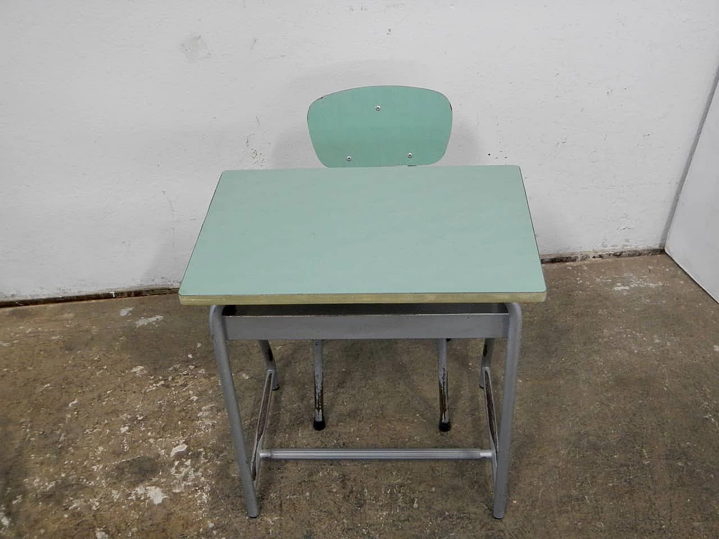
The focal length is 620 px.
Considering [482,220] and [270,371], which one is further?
[270,371]

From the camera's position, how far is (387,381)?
2121 mm

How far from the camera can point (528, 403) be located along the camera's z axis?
2014 millimetres

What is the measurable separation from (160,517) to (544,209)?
1816 millimetres

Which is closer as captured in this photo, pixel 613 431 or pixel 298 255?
pixel 298 255

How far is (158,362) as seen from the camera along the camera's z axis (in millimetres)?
2242

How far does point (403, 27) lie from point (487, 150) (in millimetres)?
568

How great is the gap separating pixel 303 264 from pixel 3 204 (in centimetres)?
160

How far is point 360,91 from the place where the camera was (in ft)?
5.84

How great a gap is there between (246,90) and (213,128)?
191mm

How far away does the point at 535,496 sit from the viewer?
1.73m

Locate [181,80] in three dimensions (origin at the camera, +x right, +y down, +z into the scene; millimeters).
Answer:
(-613, -650, 2119)

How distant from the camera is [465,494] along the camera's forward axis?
5.71ft

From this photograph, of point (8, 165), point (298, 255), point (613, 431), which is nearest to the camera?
point (298, 255)

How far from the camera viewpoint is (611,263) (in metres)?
2.66

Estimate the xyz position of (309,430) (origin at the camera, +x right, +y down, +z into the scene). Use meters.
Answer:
(-0.16, 0.51, 1.96)

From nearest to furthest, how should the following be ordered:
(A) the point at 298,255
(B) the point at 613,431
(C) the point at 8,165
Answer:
(A) the point at 298,255
(B) the point at 613,431
(C) the point at 8,165

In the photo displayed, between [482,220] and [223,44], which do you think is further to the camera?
[223,44]

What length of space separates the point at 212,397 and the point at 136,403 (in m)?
0.26

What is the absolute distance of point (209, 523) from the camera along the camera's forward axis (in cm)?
170

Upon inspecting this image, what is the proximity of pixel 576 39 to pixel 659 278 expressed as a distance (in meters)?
1.06

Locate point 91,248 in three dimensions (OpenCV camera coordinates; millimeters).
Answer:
(-1078, -85, 2477)

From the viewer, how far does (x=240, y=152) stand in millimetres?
2283
